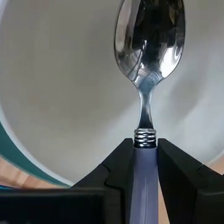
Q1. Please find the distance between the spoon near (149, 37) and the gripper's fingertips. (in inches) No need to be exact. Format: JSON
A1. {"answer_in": 2}

